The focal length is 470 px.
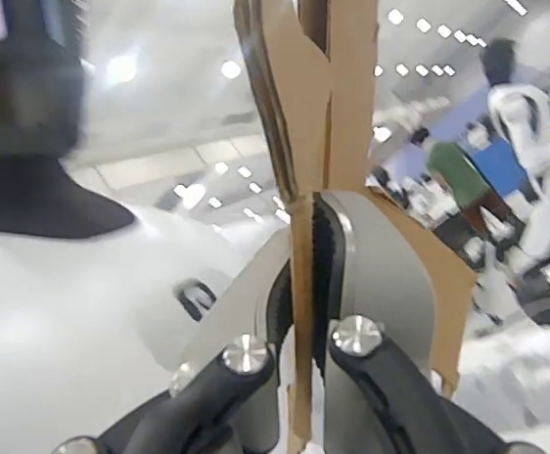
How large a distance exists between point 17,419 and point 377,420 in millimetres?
226

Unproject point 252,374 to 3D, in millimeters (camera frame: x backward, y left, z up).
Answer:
(-84, 3, -26)

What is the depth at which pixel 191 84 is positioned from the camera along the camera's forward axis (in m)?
6.228

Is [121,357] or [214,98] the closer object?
[121,357]

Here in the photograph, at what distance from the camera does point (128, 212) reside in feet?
1.194

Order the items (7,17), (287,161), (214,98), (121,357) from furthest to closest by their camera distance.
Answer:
1. (214,98)
2. (7,17)
3. (121,357)
4. (287,161)

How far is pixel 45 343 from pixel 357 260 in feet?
0.733

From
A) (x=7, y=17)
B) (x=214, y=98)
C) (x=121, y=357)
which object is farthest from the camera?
(x=214, y=98)

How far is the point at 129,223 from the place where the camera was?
0.354 m

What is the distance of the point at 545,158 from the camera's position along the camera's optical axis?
7.349 ft

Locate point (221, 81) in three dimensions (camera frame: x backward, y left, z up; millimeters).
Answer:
(-6459, 631, 1996)

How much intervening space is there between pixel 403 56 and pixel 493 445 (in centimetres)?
758.6

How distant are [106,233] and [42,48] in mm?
136

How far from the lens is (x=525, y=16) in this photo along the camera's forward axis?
6281 millimetres

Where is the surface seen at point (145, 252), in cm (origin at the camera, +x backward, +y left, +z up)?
(-33.3, 8.6, -1.8)

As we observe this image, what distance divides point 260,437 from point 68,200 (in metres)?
0.306

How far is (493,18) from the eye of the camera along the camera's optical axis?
640.1 cm

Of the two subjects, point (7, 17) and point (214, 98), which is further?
point (214, 98)

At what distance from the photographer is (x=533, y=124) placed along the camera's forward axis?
227.5 centimetres

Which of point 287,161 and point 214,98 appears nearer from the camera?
point 287,161

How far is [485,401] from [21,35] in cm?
59.9

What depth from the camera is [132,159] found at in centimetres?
648.5

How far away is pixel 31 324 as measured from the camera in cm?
26.8
